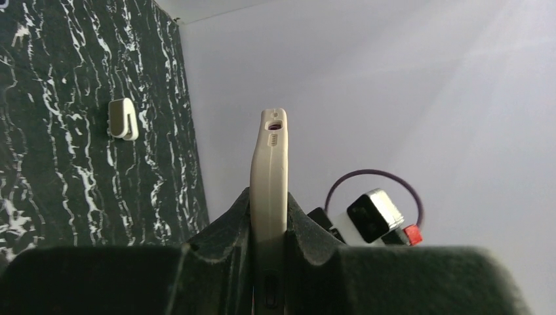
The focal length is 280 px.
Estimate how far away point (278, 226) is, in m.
0.097
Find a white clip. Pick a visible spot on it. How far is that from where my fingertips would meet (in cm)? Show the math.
Where the fingertips would meet: pixel (268, 194), depth ~ 14.9 cm
White clip: pixel (124, 120), depth ~ 43.9 cm
Forward = object depth - fingertip depth = 43.9 - 14.9 = 29.0 cm
Right of the fingertips ~ -22.9 cm
Down from the fingertips ~ -8.0 cm
Distance = sqrt(forward**2 + right**2 + down**2) = sqrt(29.0**2 + (-22.9)**2 + (-8.0)**2) = 37.8 cm
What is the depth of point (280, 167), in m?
0.102
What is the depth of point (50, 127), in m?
0.339
